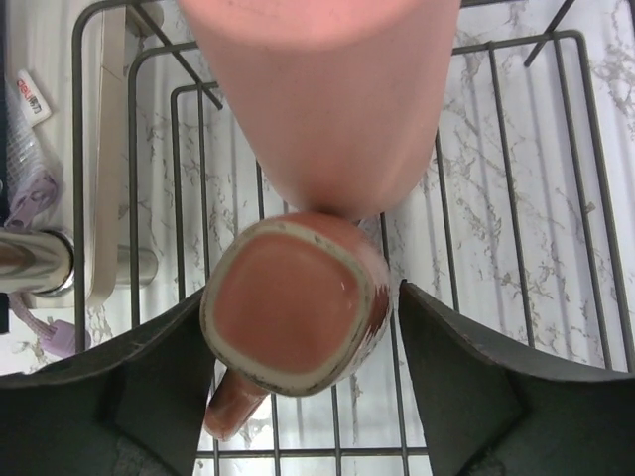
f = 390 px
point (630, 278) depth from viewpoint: 19.2 cm
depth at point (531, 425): 6.0 cm
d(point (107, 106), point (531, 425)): 19.2 cm
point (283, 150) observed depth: 11.5 cm
